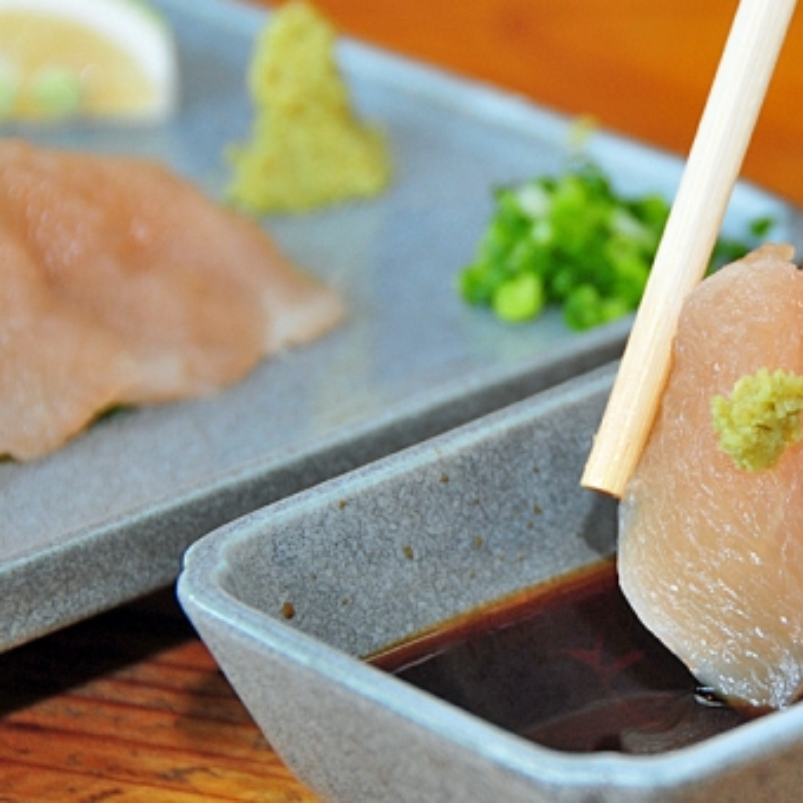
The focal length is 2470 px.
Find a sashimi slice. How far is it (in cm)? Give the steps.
Location: (723, 511)
Edge pixels: (733, 265), (733, 700)
Span in pixels = 700 - 265 = 435 px
Real span ≈ 4.9 cm
Distance from the camera = focal length × real span / span in pixels = 2470 × 4.9 / 435 = 27.8 cm
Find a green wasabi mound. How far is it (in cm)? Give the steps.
Location: (761, 416)
Edge pixels: (728, 454), (797, 374)
Span in pixels = √((797 - 728)² + (454 - 374)²) = 106 px
Real span ≈ 1.1 cm
Distance from the camera = focal length × real span / span in pixels = 2470 × 1.1 / 106 = 25.6 cm
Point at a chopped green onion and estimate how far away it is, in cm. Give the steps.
Location: (575, 249)
Edge pixels: (461, 270), (771, 223)
Span in pixels = √((771 - 461)² + (270 - 223)²) = 314 px
Real span ≈ 4.7 cm
Distance from the camera = focal length × real span / span in pixels = 2470 × 4.7 / 314 = 37.0 cm
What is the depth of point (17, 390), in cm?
32.8
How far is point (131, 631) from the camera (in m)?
0.31
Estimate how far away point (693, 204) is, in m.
0.29
